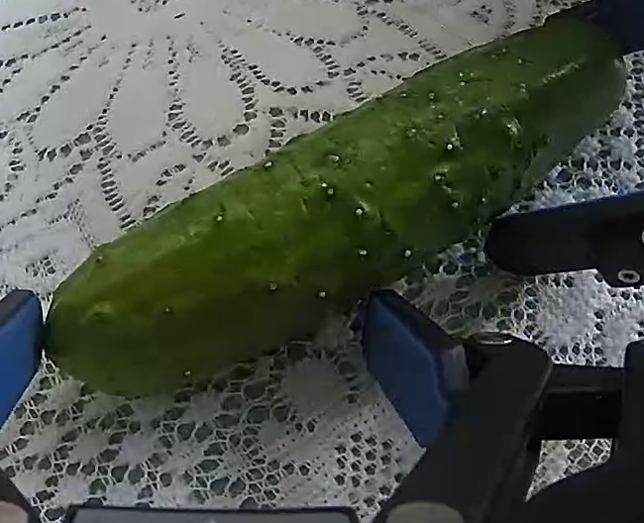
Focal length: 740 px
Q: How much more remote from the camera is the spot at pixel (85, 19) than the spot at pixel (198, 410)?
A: Approx. 77 mm
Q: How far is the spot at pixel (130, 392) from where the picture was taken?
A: Approx. 147 mm
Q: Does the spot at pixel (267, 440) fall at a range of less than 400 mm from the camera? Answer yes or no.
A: Yes
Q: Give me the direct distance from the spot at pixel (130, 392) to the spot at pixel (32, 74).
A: Approx. 133 mm
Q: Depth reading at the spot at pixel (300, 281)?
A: Approx. 140 mm
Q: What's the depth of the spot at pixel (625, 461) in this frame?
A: Approx. 72 mm
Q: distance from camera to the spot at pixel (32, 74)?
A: Approx. 227 mm
